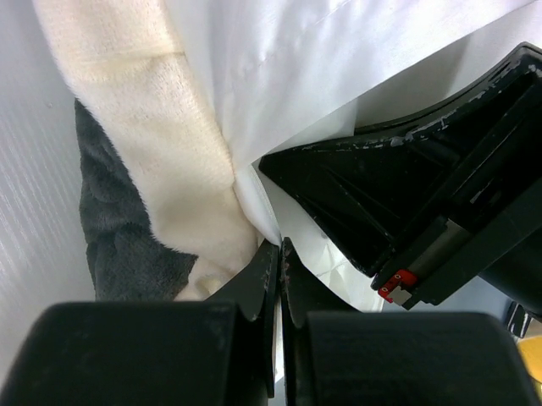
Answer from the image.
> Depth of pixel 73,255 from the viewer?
Estimated at 0.211m.
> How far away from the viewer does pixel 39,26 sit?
0.184m, roughly.
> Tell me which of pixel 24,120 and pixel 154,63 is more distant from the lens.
Pixel 24,120.
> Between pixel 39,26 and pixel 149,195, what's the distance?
Straight line: 0.137m.
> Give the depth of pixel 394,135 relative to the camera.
About 0.127m.
